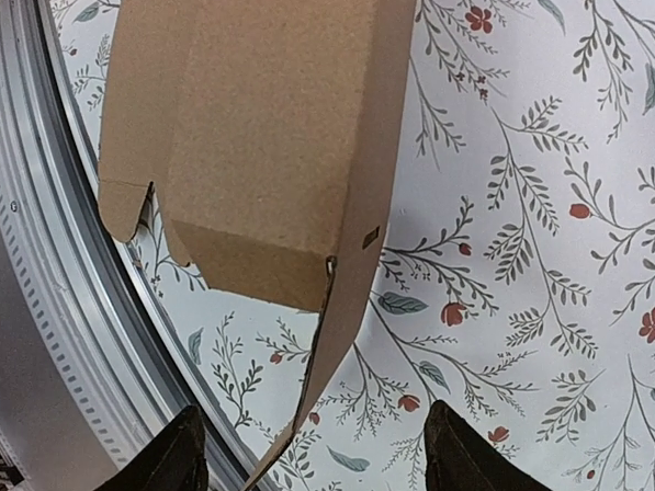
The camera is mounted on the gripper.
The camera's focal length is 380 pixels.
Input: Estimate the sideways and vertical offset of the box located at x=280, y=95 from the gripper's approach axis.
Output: You'd move 8 mm left and 81 mm up.
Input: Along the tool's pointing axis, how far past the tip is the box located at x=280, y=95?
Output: Close to 28 mm.
